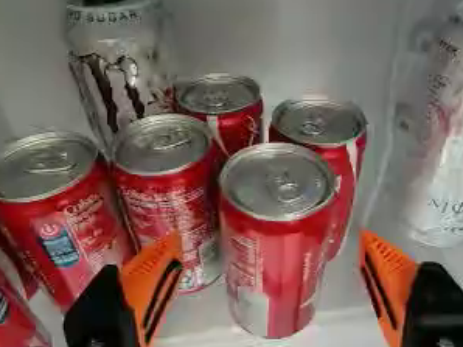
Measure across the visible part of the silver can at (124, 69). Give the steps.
Actual size: about 5.5 cm
Endpoints: (73, 76), (162, 65)
Size in the image = sqrt((162 - 73)^2 + (76 - 65)^2) = 90 px
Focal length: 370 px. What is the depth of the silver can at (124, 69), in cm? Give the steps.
Depth = focal length * actual size / size in the image = 370 * 5.5 / 90 = 22.6 cm
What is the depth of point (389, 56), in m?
0.366
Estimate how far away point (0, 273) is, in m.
0.171
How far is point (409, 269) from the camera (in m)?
0.147
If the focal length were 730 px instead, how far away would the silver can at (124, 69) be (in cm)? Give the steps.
Depth = focal length * actual size / size in the image = 730 * 5.5 / 90 = 44.6 cm
